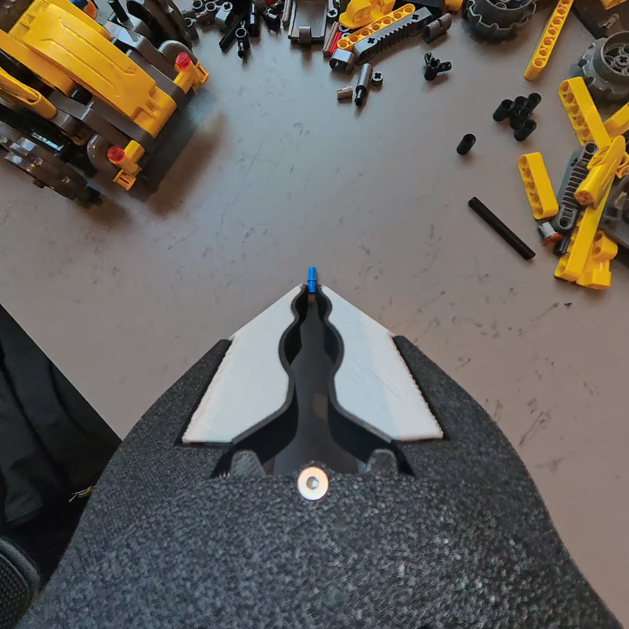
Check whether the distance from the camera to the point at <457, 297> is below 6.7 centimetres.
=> no
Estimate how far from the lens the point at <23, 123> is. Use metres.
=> 0.154 metres
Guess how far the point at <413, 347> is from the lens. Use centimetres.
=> 9.3 centimetres
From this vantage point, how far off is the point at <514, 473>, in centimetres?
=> 5.7 centimetres
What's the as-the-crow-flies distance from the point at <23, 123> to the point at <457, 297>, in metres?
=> 0.271 metres
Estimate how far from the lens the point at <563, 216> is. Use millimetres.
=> 145 millimetres
